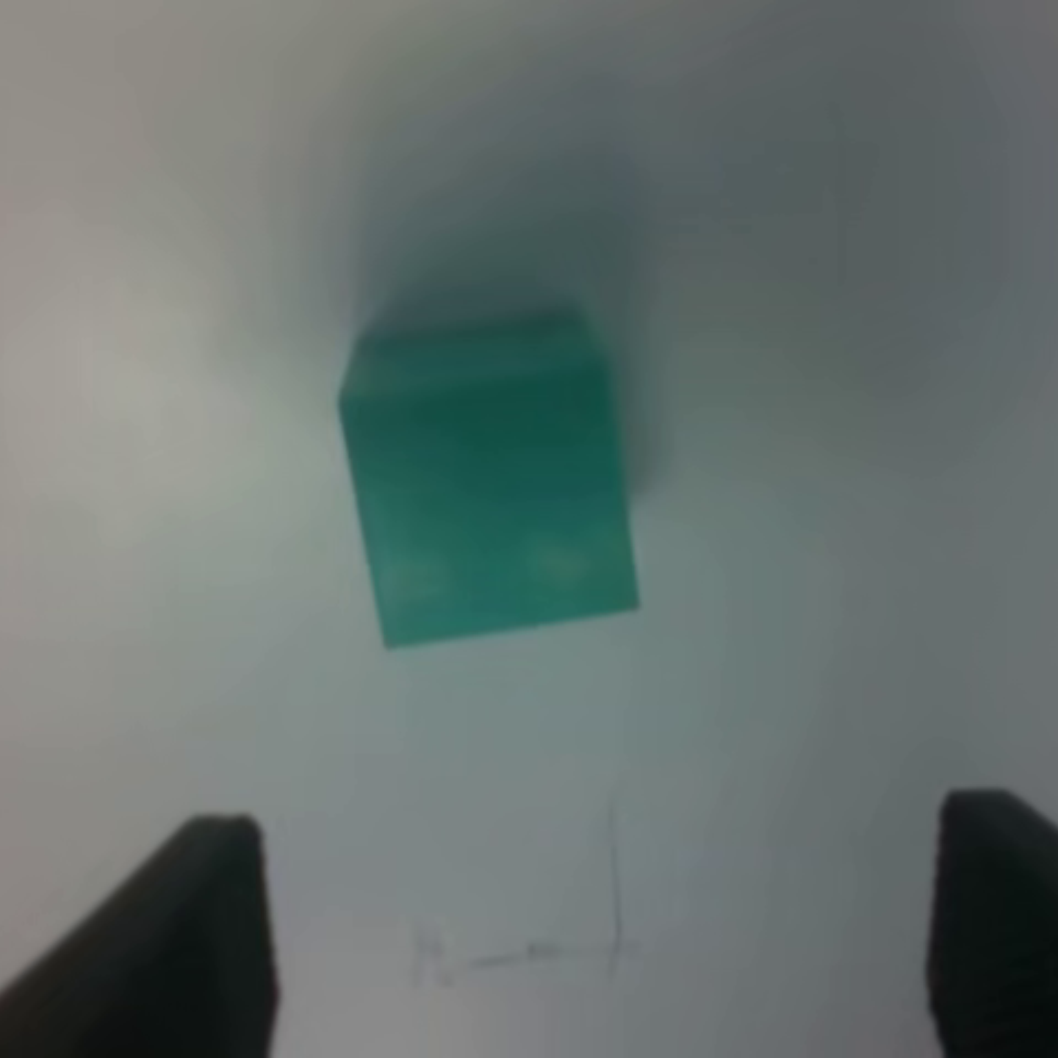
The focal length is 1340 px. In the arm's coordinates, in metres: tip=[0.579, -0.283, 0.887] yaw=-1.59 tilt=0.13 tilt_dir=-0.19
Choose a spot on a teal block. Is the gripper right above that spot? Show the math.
Teal block: pixel (481, 435)
Going straight down, the gripper lands at: (527, 580)
Error right in the image ≈ -0.007 m
Error up in the image ≈ 0.022 m
Image right, in the arm's axes = (cos(yaw), sin(yaw)) = (cos(-1.59), sin(-1.59)) = (-0.019, -1.000)
Image up, in the arm's axes = (-sin(yaw), cos(yaw)) = (1.000, -0.019)
Move = error right × image right + error up × image up = -0.007 × (-0.019, -1.000) + 0.022 × (1.000, -0.019) = (0.022, 0.007) m
New position = tip + move = (0.579, -0.283) + (0.022, 0.007) = (0.601, -0.276) m
Distance to move = √(0.022² + 0.007²) = 0.023 m
Lined up (within 0.02 m)? 0.023 ≥ 0.02, so no
